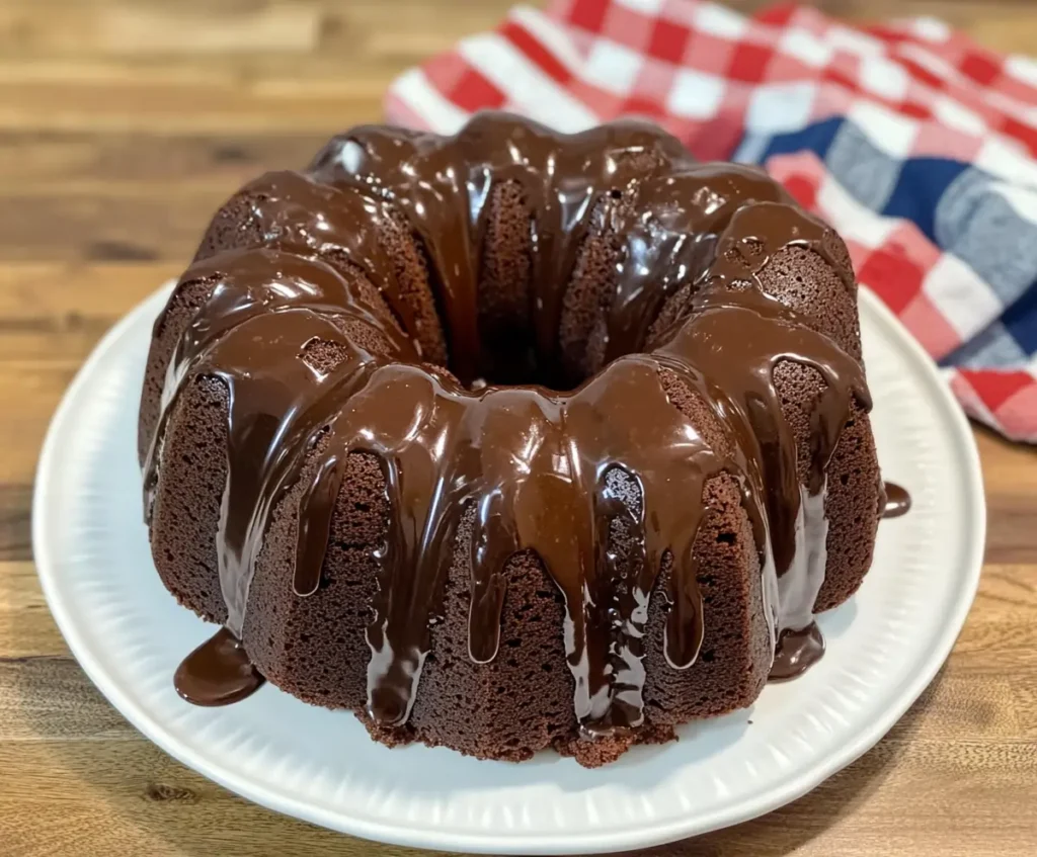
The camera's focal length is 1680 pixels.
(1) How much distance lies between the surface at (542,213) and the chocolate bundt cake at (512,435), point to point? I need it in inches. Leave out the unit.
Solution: 6
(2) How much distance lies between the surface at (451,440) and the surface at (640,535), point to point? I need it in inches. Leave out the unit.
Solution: 3
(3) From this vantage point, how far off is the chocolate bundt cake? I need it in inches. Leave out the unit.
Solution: 21
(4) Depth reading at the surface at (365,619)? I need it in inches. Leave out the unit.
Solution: 22
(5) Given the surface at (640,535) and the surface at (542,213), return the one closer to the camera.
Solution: surface at (640,535)
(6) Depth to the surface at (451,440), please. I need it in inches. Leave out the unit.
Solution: 21
